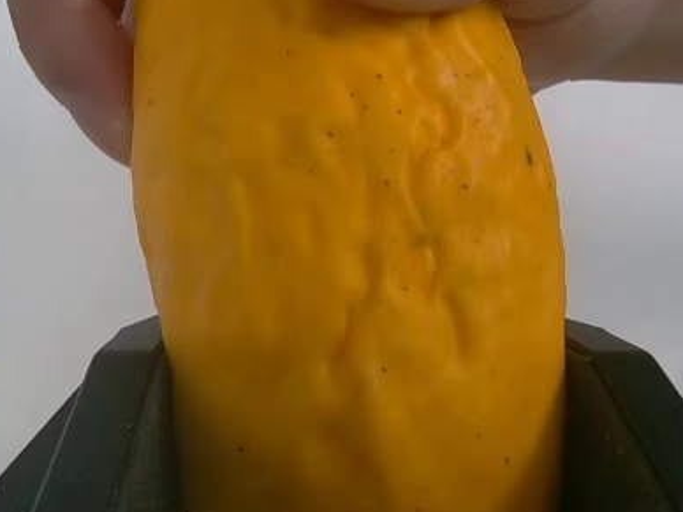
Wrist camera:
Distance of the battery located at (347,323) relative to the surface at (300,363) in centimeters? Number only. not found
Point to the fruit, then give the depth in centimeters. (359,307), 6.8 cm
